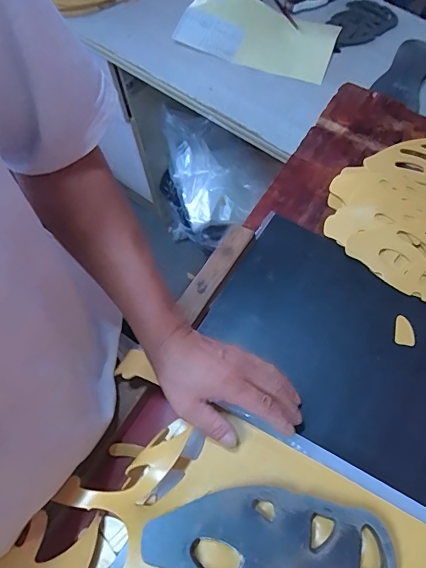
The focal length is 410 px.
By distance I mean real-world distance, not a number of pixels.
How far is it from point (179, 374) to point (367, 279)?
0.965 feet

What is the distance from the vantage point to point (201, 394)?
0.408m

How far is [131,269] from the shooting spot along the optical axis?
1.368 feet

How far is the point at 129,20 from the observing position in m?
1.081

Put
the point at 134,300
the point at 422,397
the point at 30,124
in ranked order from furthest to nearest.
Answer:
1. the point at 422,397
2. the point at 134,300
3. the point at 30,124

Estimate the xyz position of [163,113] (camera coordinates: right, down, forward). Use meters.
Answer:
(-0.134, -0.494, 1.275)

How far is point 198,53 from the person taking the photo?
3.320ft

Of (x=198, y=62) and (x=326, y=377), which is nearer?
(x=326, y=377)

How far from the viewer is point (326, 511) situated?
1.218 feet

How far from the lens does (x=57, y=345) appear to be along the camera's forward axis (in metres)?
0.363

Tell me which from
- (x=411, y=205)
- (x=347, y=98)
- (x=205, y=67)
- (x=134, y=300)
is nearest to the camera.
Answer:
(x=134, y=300)

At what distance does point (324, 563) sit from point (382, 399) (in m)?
0.197

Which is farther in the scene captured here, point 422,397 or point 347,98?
point 347,98

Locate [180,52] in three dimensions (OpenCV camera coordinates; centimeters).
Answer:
(-6.7, -54.1, 102.8)

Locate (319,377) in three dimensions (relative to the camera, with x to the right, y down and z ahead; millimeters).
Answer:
(135, 118, 495)

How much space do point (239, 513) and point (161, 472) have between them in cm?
8.5

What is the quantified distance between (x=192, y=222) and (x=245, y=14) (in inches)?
22.19

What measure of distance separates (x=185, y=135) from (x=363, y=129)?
2.330ft

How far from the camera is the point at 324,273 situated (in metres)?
0.556

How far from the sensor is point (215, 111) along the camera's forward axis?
908 millimetres

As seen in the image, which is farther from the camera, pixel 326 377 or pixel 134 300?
pixel 326 377

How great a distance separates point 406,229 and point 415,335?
5.94 inches

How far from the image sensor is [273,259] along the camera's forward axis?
1.878 ft
